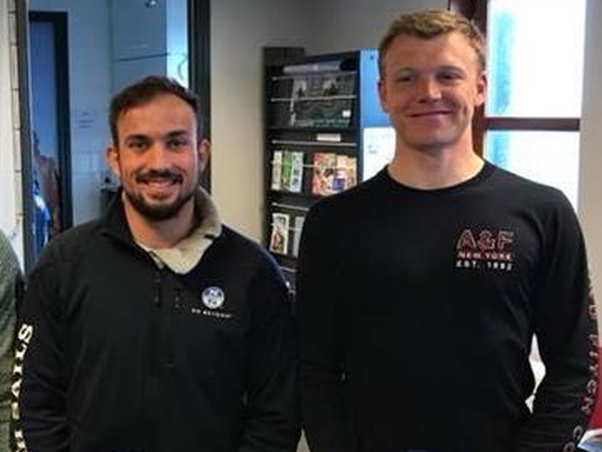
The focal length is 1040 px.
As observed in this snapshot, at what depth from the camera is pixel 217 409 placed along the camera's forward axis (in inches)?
63.5

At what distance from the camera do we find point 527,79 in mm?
4342

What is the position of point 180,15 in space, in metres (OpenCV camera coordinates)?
(-0.68, -1.18, 5.91)

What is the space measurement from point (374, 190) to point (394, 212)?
6cm

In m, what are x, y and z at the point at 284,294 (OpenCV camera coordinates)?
(-0.03, 0.11, 1.72)

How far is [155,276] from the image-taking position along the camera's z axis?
1614mm

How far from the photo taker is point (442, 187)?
1708mm

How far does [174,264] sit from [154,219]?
0.26 feet

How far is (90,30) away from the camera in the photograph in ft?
22.8

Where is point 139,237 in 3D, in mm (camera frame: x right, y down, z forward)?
(-257, 18, 1644)

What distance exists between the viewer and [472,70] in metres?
1.69

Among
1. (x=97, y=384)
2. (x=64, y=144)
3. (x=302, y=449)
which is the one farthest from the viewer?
(x=64, y=144)

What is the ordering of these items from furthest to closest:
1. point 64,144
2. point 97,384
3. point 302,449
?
point 64,144 > point 302,449 > point 97,384

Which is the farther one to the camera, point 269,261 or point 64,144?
point 64,144

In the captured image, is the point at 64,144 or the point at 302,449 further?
the point at 64,144

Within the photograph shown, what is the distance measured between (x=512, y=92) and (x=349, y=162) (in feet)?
2.69

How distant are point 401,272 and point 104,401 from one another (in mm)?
503

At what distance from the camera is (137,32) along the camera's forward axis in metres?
6.64

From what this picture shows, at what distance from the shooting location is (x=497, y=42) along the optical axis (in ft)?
14.7

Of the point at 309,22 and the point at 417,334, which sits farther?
the point at 309,22

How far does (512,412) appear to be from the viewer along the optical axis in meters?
1.70

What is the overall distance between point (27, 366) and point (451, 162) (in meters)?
0.75

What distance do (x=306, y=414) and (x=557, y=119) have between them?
2.75 metres
